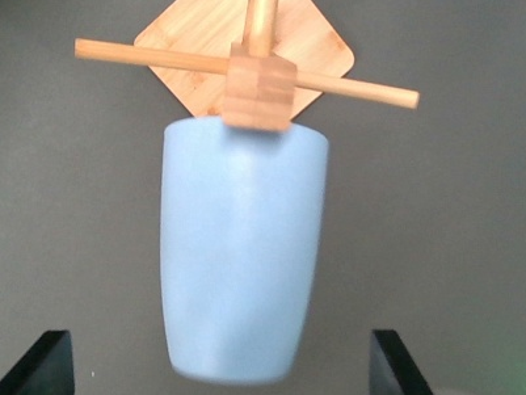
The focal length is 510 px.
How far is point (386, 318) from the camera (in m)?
0.591
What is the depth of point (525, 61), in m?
0.520
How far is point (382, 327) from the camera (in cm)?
59.4
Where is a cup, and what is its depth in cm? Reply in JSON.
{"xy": [243, 189], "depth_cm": 20.2}
